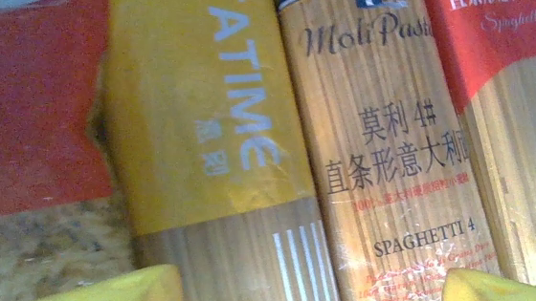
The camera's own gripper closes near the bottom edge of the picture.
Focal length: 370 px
does the gripper need to shift left to line up with the yellow pack located at (203, 155)
[1] No [2] Yes
[2] Yes

The yellow pack located at (203, 155): how far in front of the fingers, along the direction the hand points?
[1] 2.2 in [2] 0.4 in [3] 0.7 in [4] 1.2 in
[1] 2.2 in

